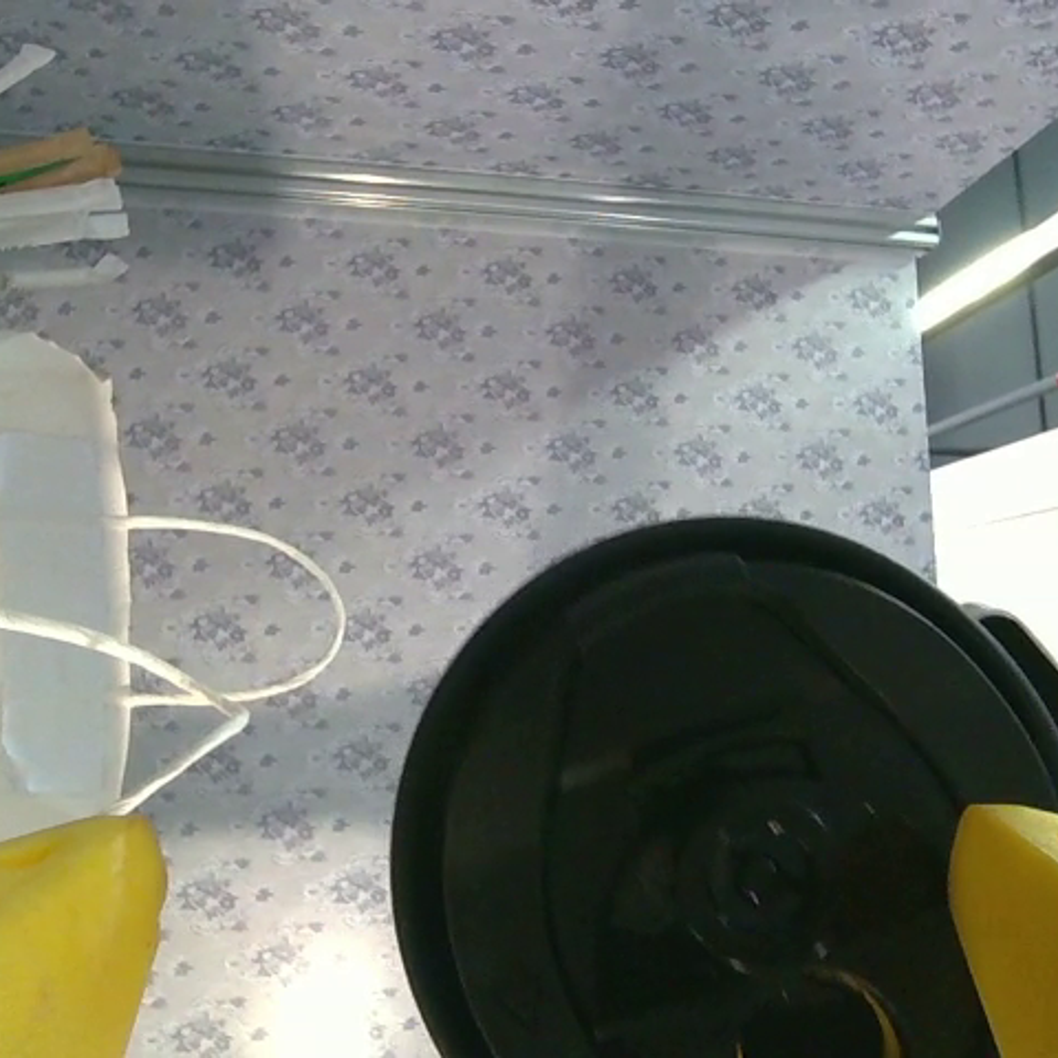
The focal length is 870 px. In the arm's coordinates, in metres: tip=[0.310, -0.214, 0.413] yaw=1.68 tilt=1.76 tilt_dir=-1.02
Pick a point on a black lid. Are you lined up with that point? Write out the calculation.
Black lid: pixel (695, 765)
Where the gripper would land if lowered vertically: (549, 855)
Offset right in the image ≈ -0.004 m
Offset up in the image ≈ -0.008 m (as if seen from straight overhead; perspective puts the point's pixel above the landing spot)
Image right, in the arm's axes = (cos(yaw), sin(yaw)) = (cos(1.68), sin(1.68)) = (-0.109, 0.994)
Image up, in the arm's axes = (-sin(yaw), cos(yaw)) = (-0.994, -0.109)
Move = offset right · image right + offset up · image up = -0.004 · (-0.109, 0.994) + (-0.008) · (-0.994, -0.109) = (0.008, -0.003) m
Goal = tip + move = (0.310, -0.214) + (0.008, -0.003) = (0.318, -0.217) m
Distance to move = √(0.008² + (-0.003)²) = 0.009 m
Lined up (within 0.02 m)? 0.009 < 0.02, so yes
